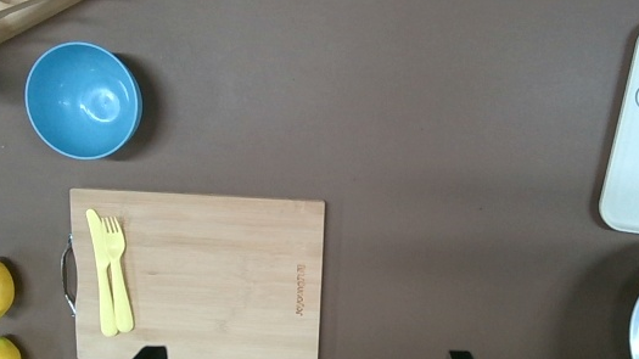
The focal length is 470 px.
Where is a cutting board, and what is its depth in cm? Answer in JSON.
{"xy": [224, 271], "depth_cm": 61.4}
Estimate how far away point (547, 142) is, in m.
0.594
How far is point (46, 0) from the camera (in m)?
0.547
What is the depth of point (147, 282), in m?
0.618
